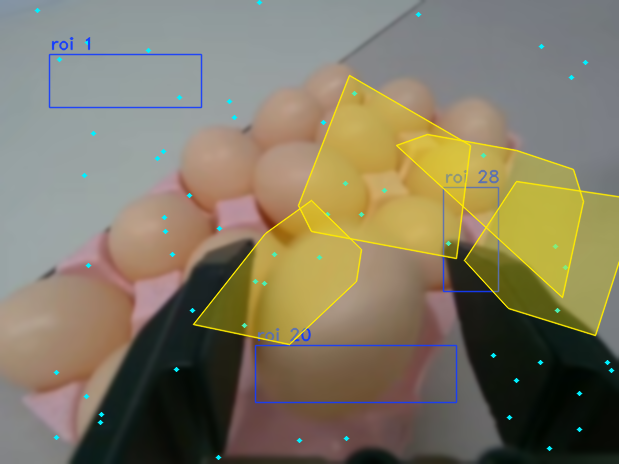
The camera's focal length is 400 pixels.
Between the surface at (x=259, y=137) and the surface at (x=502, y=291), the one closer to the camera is the surface at (x=502, y=291).
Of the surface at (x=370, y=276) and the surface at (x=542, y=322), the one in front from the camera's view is the surface at (x=542, y=322).
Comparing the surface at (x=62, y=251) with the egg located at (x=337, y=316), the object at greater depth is the surface at (x=62, y=251).
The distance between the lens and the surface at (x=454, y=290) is 9.7 cm.
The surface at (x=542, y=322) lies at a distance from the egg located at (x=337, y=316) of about 3.8 cm.
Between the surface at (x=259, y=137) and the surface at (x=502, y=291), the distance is 15.7 cm.
